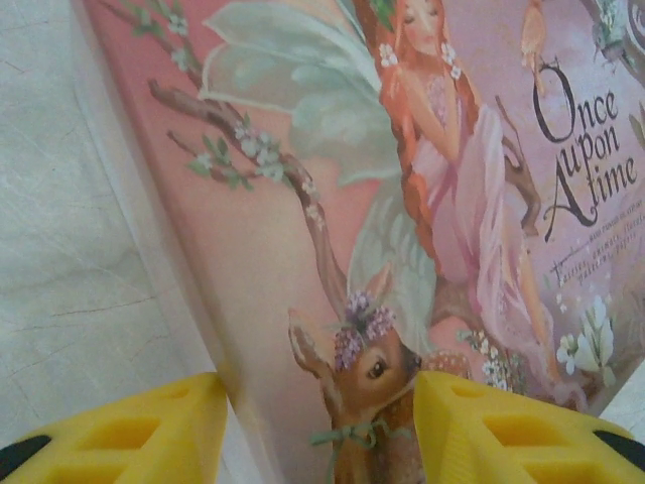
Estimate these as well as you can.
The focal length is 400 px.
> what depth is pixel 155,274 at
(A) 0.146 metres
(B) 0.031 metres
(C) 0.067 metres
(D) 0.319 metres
A
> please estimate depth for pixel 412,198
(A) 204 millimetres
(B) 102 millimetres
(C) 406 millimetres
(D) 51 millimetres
B
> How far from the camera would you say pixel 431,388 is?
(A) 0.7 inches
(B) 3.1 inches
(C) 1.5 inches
B
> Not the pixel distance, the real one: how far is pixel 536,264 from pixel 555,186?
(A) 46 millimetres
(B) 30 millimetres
B
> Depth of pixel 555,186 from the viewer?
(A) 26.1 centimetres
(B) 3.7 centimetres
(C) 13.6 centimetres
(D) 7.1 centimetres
C
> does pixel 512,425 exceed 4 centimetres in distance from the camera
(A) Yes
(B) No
A
